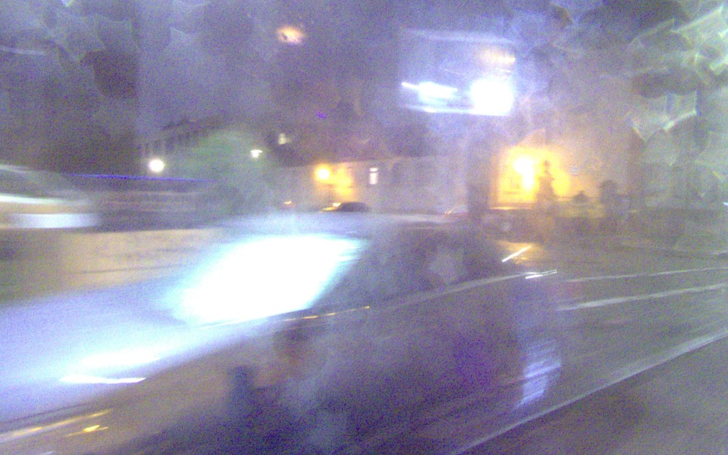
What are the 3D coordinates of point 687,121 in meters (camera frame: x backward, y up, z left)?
(-34.49, 6.80, -21.51)

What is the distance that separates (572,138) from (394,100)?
3060cm

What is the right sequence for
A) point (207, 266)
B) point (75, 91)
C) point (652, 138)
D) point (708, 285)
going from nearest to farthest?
point (207, 266) < point (708, 285) < point (652, 138) < point (75, 91)

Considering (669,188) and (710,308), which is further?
(669,188)

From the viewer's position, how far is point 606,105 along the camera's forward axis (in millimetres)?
32061

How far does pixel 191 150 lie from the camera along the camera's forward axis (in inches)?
403

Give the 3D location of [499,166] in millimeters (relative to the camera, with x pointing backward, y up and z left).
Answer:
(-38361, 4292, -9891)

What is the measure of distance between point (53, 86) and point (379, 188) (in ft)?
88.2

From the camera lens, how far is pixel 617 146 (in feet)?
104

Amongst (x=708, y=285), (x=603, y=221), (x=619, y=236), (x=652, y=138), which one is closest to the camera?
(x=708, y=285)

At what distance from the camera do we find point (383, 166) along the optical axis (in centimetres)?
4860

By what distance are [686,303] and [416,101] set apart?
5.66 metres

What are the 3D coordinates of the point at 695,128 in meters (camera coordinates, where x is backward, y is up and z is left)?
(-35.45, 6.51, -22.66)

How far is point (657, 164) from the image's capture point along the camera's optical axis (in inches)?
1266

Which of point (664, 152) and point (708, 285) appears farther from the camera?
point (664, 152)

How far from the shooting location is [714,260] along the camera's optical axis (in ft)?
51.0

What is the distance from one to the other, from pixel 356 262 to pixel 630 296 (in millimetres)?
7530

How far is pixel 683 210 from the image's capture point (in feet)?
114

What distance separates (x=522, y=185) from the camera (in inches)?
1452

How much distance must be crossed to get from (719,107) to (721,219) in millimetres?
8095

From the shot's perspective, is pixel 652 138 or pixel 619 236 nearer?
pixel 619 236

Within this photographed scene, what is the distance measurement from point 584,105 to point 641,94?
3504 mm

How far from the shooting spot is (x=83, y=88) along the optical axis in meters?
39.5
